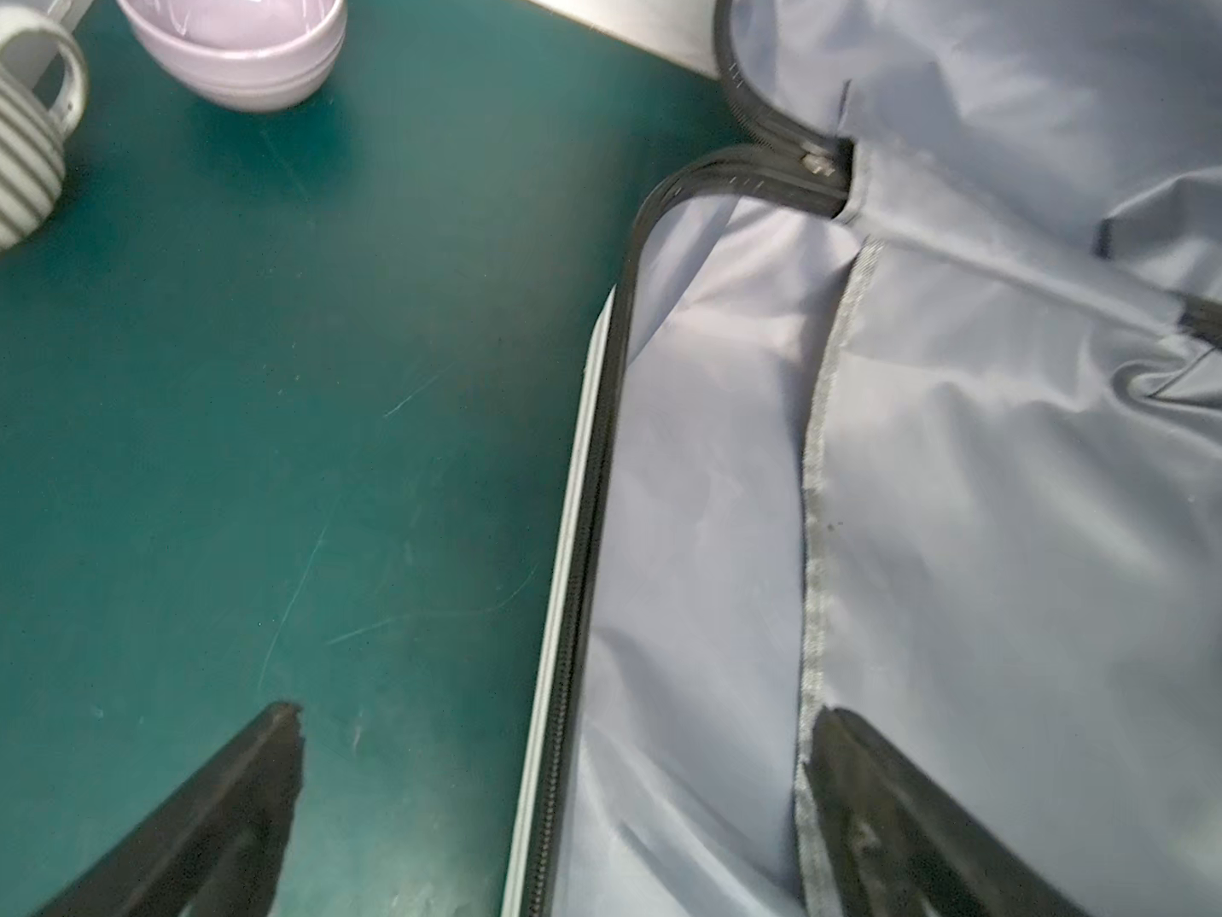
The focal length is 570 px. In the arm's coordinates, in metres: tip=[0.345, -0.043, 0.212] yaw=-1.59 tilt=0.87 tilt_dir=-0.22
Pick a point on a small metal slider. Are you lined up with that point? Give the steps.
Small metal slider: pixel (817, 162)
Spot straight below the gripper: (469, 697)
Gap right in the image ~ 0.151 m
Gap up in the image ~ 0.229 m
Image right, in the arm's axes = (cos(yaw), sin(yaw)) = (cos(-1.59), sin(-1.59)) = (-0.019, -1.000)
Image up, in the arm's axes = (-sin(yaw), cos(yaw)) = (1.000, -0.019)
Move = gap right * image right + gap up * image up = 0.151 * (-0.019, -1.000) + 0.229 * (1.000, -0.019) = (0.226, -0.155) m
Goal = tip + move = (0.345, -0.043) + (0.226, -0.155) = (0.571, -0.198) m
Distance to move = sqrt(0.226**2 + (-0.155)**2) = 0.274 m
Lined up (within 0.02 m)? 0.274 >= 0.02, so no
